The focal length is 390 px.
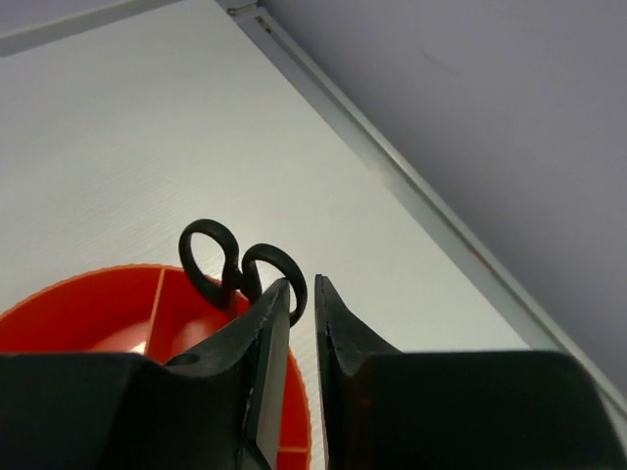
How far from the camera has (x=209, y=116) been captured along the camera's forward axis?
0.332m

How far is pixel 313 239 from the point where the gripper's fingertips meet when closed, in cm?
15.8

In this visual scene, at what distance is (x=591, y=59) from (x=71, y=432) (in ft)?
1.011

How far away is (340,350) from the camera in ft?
0.263

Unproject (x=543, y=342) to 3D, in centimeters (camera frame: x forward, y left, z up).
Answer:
(32.6, -19.3, -8.9)

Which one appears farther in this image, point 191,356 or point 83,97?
point 83,97

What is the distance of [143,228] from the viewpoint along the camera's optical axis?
0.918ft

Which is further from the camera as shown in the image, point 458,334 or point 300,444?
point 458,334

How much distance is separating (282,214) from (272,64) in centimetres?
17.3

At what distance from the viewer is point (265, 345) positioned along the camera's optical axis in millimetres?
87

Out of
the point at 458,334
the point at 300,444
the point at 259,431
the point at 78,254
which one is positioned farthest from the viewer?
the point at 458,334

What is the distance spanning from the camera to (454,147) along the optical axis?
1.141ft

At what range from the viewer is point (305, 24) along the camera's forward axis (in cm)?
41.1

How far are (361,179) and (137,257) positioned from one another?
0.624ft

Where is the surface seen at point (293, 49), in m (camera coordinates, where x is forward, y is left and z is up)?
(0.404, 0.023, 0.198)

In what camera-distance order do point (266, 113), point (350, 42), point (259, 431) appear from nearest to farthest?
point (259, 431) < point (266, 113) < point (350, 42)

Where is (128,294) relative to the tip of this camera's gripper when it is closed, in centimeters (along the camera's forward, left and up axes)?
(3.7, 8.5, -0.8)

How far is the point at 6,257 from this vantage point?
0.826ft

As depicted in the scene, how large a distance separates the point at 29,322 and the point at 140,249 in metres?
0.113

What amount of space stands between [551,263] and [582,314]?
50 mm

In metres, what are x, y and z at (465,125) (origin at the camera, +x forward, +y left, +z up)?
(0.328, -0.128, 0.095)

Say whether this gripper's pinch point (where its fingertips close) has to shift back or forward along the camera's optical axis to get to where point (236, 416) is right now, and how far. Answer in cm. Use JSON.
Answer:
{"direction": "back", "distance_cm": 9.2}

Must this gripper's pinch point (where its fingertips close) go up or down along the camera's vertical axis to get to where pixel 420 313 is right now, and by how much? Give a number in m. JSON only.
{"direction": "down", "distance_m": 0.040}

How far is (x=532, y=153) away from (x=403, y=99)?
0.413ft

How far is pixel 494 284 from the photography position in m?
0.337

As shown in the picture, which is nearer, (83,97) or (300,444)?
(300,444)

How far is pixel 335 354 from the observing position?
0.254 ft
